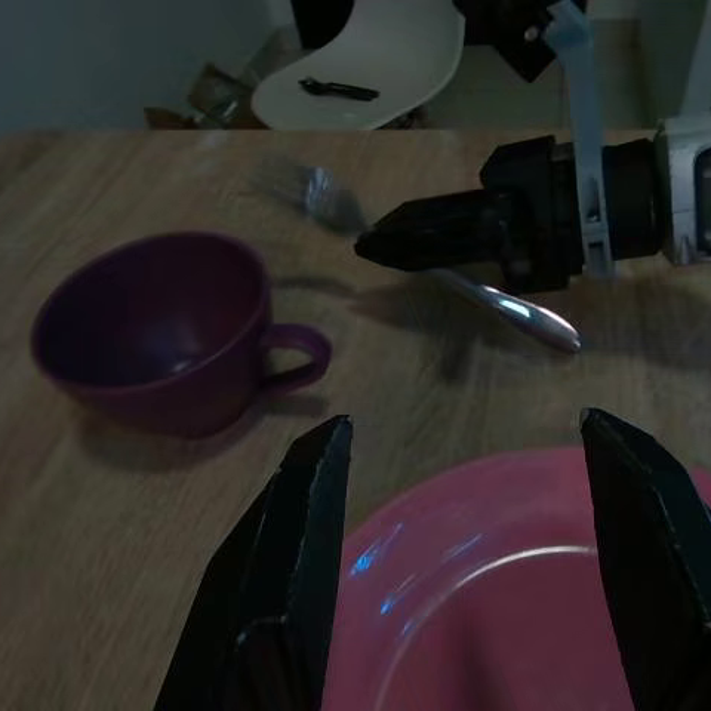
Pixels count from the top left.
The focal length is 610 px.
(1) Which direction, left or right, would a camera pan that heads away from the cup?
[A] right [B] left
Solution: A
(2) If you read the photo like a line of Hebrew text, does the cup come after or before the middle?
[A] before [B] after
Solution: B
